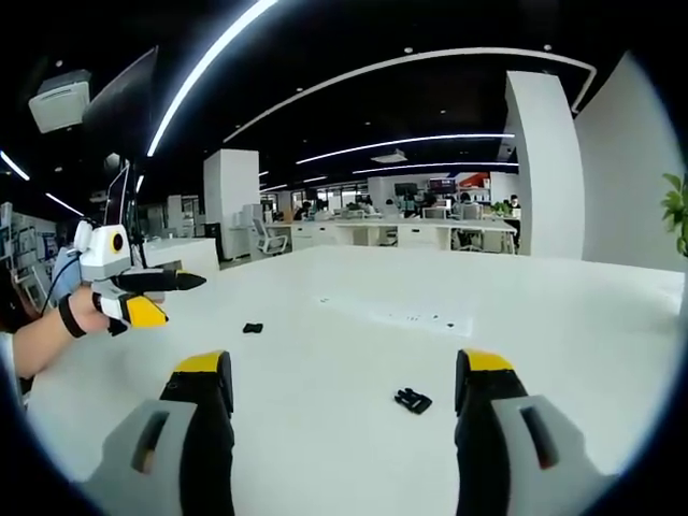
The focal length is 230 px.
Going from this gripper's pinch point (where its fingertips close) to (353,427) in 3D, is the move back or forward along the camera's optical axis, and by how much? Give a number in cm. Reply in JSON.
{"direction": "forward", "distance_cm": 2.7}

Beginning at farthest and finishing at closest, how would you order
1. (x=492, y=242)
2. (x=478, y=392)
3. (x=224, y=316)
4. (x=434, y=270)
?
(x=492, y=242)
(x=434, y=270)
(x=224, y=316)
(x=478, y=392)

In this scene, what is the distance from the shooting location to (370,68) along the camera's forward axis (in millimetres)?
2035

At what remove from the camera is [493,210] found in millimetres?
3493

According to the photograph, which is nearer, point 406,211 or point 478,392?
point 478,392

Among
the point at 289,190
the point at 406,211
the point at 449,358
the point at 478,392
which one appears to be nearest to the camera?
the point at 478,392

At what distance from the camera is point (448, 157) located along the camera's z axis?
4.431 m

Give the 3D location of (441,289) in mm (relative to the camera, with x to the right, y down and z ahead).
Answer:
(220, 73, 473)

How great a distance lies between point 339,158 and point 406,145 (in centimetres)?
152.8

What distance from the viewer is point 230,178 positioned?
4330mm

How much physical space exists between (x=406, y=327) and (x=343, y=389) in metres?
0.158

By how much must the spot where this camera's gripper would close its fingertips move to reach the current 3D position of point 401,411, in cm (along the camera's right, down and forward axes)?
(4.2, 8.5, 4.0)

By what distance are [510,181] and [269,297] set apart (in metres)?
5.489

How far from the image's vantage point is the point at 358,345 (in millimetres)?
290

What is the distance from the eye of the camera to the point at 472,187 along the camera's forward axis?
435.5cm

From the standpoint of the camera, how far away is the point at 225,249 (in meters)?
4.375

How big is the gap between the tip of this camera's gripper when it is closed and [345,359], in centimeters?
15.0

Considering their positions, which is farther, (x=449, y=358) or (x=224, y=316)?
(x=224, y=316)

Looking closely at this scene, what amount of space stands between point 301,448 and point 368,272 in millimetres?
555

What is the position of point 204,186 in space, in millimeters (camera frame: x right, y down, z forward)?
(-3330, -1704, 4554)

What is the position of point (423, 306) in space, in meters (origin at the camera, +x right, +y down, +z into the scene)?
(0.148, 0.092, 0.396)

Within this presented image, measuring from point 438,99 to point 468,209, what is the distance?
1784 mm

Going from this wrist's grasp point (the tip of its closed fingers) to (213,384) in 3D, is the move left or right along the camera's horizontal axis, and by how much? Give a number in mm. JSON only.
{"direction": "left", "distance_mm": 66}

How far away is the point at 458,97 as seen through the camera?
2.451 meters

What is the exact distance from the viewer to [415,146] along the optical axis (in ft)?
14.528

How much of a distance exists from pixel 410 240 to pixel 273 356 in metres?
2.258

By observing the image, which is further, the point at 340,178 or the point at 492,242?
the point at 340,178
